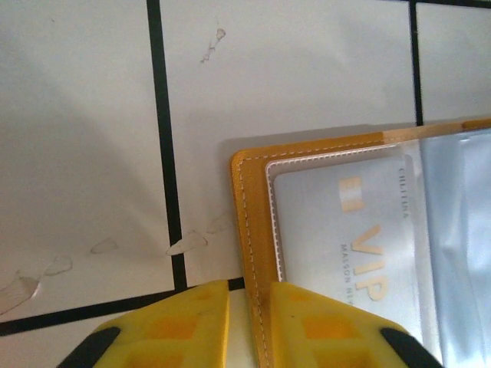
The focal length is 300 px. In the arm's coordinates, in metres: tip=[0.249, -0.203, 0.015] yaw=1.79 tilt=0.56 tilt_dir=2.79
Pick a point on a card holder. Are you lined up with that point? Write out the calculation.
Card holder: at (321, 201)
Spot straight below the gripper: (245, 292)
Gap right in the image ≈ 0.025 m
Gap up in the image ≈ 0.028 m
Image right, in the arm's axes = (cos(yaw), sin(yaw)) = (cos(1.79), sin(1.79)) = (-0.217, 0.976)
Image up, in the arm's axes = (-sin(yaw), cos(yaw)) = (-0.976, -0.217)
Move = gap right × image right + gap up × image up = 0.025 × (-0.217, 0.976) + 0.028 × (-0.976, -0.217) = (-0.033, 0.018) m
Target = tip + move = (0.249, -0.203) + (-0.033, 0.018) = (0.216, -0.185) m
Length of the move = √((-0.033)² + 0.018²) = 0.038 m
Lined up (within 0.02 m)? 0.038 ≥ 0.02, so no
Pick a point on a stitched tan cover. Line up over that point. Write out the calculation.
Stitched tan cover: at (249, 162)
Spot straight below the gripper: (245, 292)
Gap right in the image ≈ 0.001 m
Gap up in the image ≈ 0.041 m
Image right, in the arm's axes = (cos(yaw), sin(yaw)) = (cos(1.79), sin(1.79)) = (-0.217, 0.976)
Image up, in the arm's axes = (-sin(yaw), cos(yaw)) = (-0.976, -0.217)
Move = gap right × image right + gap up × image up = 0.001 × (-0.217, 0.976) + 0.041 × (-0.976, -0.217) = (-0.040, -0.008) m
Target = tip + move = (0.249, -0.203) + (-0.040, -0.008) = (0.209, -0.211) m
Length of the move = √((-0.040)² + (-0.008)²) = 0.041 m
Lined up to begin with (within 0.02 m)? 0.041 ≥ 0.02, so no
